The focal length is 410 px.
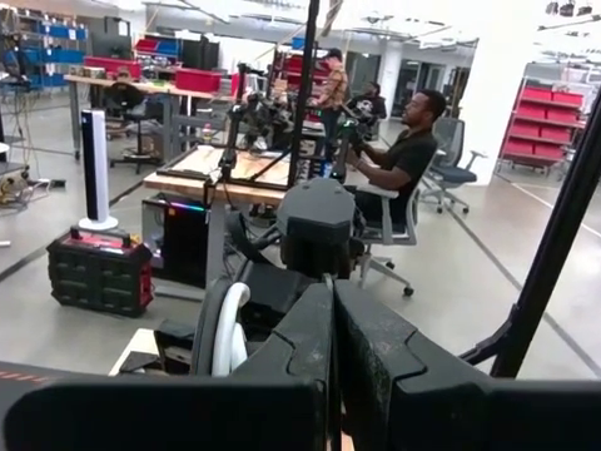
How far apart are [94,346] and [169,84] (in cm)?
371.4

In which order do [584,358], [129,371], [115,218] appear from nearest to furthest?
[129,371], [584,358], [115,218]

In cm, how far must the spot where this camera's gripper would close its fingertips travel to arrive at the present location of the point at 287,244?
20.7

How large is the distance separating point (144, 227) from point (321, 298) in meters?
2.738

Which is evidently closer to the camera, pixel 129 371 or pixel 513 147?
pixel 129 371

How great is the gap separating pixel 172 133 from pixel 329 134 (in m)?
2.350

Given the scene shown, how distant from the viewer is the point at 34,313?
2.196 meters

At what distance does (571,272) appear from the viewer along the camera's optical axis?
361.4 cm

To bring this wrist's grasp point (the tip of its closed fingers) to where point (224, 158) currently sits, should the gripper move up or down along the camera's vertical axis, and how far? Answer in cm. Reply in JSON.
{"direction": "up", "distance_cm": 41.1}

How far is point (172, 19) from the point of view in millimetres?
5070

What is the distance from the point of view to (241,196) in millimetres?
2179

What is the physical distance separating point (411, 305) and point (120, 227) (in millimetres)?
2417

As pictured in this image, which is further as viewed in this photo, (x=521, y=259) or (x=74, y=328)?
(x=521, y=259)

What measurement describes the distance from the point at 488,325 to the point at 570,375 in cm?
53.2

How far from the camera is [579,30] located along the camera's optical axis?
182.94 inches

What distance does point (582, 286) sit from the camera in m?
3.396

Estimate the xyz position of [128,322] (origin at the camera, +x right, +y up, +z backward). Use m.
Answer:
(-0.960, -0.541, -2.228)

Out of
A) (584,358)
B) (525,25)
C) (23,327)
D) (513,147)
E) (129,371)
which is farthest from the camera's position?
(513,147)

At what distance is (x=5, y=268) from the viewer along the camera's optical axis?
2.581 meters

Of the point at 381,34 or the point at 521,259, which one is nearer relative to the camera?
the point at 521,259

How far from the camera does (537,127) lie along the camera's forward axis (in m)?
5.158

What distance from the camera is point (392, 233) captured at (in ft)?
8.604

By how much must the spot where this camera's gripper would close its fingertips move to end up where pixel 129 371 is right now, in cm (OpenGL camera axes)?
(-36.0, -28.0, -71.0)

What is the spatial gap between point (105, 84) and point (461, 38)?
4239 millimetres

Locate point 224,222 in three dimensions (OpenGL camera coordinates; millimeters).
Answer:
(-448, 18, -2388)

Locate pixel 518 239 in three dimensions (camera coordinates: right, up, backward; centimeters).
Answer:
(228.5, -15.2, -425.5)

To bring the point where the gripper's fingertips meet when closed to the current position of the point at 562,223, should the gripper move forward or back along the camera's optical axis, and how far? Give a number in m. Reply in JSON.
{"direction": "forward", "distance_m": 0.537}
